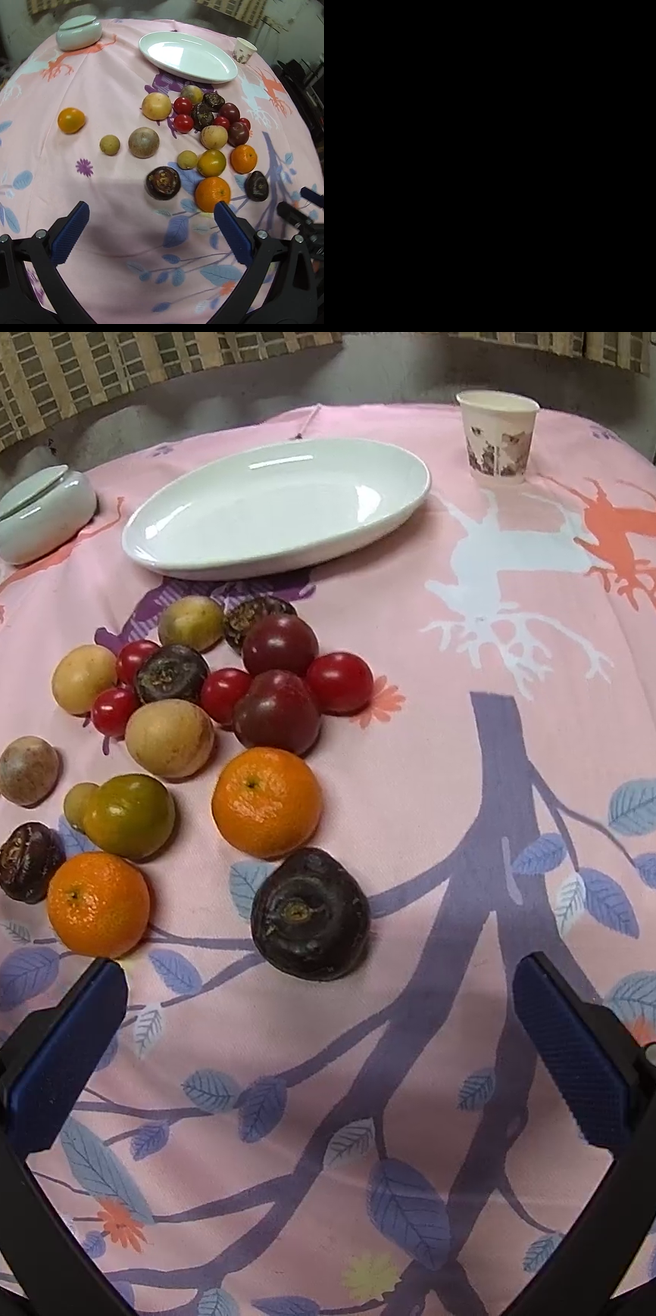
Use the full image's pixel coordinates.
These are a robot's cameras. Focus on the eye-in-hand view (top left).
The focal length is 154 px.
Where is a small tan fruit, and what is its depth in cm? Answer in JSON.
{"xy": [187, 159], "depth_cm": 19.4}
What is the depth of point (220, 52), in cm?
33.5
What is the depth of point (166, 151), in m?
0.22
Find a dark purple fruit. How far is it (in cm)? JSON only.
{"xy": [163, 182], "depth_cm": 17.8}
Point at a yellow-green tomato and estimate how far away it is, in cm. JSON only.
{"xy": [211, 162], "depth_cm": 18.5}
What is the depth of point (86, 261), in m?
0.14
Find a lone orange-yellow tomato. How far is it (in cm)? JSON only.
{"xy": [70, 120], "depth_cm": 19.1}
